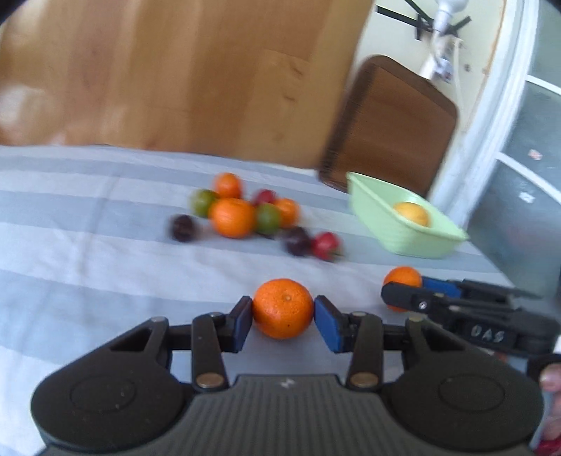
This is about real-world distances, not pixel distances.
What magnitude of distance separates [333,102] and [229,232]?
387 millimetres

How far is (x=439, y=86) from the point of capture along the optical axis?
0.490 meters

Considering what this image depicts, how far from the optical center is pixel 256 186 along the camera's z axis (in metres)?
0.376

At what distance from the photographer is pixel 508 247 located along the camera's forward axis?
1.678ft

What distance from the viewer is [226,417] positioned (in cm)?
4.6

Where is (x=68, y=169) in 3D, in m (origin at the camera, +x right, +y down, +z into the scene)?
(-0.293, -0.096, 0.248)

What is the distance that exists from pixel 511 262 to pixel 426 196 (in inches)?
12.81

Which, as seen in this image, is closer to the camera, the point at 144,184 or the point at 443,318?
the point at 443,318

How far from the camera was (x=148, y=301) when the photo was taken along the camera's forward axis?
0.153m

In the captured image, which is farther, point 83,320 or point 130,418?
point 83,320

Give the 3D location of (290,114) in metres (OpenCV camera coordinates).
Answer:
(0.005, -0.244, 0.464)

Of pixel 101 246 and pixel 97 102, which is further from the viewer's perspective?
pixel 97 102

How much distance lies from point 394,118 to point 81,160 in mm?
608

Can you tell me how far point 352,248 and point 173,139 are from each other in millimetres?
365

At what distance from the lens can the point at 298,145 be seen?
20.05 inches

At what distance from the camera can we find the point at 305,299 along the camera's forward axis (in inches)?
5.73

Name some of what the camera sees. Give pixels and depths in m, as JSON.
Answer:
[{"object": "mandarin", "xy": [282, 308], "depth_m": 0.138}, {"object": "blue-and-white striped cloth", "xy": [88, 253], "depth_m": 0.161}]

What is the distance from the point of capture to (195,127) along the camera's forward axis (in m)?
0.423
